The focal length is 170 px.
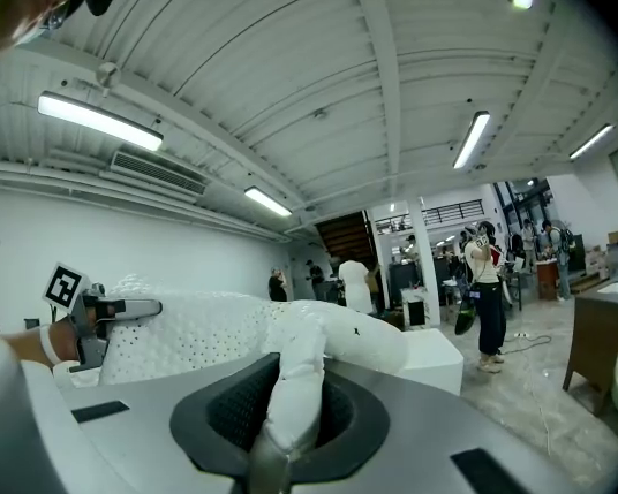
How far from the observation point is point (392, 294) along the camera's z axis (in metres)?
3.29

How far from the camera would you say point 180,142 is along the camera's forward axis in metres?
1.41

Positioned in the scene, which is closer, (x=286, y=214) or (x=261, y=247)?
(x=286, y=214)

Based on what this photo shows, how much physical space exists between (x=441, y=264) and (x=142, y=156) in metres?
4.90

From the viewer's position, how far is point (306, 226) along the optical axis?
13.255 ft

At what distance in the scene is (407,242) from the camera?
3.57m

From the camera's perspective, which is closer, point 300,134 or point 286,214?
point 300,134

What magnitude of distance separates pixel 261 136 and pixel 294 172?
2.667ft

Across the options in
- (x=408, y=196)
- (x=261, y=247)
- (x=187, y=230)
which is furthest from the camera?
(x=261, y=247)

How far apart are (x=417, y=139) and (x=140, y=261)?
4.05 meters

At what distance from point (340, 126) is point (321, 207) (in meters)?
2.05

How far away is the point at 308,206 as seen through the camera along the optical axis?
297.0 cm

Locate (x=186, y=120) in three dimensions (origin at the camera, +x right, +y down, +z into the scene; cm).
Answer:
(-97.2, -108.6, 108.8)

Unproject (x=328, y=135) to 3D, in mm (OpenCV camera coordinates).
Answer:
(238, -1301, 1888)

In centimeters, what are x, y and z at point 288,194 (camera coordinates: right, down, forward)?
(-30.6, -83.1, 268.0)

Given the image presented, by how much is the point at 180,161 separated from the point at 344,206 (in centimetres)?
313.1

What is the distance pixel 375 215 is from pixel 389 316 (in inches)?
88.62

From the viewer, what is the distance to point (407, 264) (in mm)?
3239

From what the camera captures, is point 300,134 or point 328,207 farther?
point 328,207

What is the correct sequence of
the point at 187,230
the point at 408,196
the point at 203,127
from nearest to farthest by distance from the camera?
the point at 203,127 → the point at 187,230 → the point at 408,196

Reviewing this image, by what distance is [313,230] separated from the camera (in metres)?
4.60

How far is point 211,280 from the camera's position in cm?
277.4

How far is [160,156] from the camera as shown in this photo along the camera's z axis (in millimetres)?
1359
